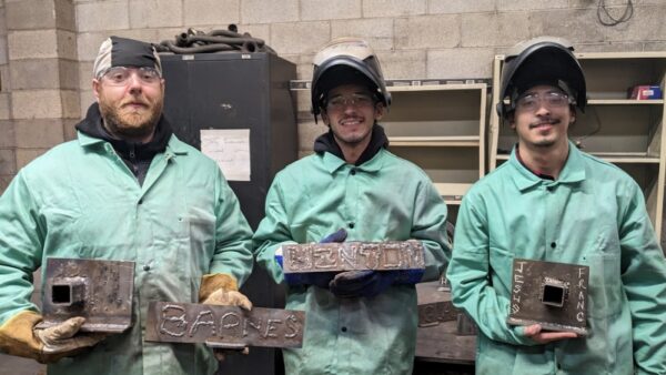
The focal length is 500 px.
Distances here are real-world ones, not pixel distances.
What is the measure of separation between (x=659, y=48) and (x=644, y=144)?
0.56 m

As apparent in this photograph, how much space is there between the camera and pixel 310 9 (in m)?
3.21

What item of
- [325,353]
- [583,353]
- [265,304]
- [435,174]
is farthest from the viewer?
[435,174]

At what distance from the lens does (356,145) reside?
1.57m

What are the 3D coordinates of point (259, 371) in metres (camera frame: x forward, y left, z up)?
(2.67, 0.40, -0.99)

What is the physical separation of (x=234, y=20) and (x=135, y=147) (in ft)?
6.91

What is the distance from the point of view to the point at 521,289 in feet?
4.09

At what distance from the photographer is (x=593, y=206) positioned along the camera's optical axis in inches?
50.9

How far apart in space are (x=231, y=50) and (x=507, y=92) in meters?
1.73

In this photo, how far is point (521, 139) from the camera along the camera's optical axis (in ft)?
4.59

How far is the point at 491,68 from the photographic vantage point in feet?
9.95

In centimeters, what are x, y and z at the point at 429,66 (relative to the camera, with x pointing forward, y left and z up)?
(312, -60, 76)

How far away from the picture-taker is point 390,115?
10.5 feet

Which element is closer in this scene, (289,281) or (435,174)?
(289,281)

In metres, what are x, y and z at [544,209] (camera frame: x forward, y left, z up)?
(1.31, -0.56, -0.06)

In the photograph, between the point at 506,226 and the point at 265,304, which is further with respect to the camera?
the point at 265,304

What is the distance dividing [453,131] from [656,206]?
47.8 inches

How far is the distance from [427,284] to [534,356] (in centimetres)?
141

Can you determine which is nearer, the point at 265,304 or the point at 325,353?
the point at 325,353

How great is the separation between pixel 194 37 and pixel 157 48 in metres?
0.26

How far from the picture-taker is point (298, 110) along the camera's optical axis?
327 cm

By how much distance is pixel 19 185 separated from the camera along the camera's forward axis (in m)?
1.36

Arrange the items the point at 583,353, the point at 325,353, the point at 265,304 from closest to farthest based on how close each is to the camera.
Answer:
the point at 583,353
the point at 325,353
the point at 265,304
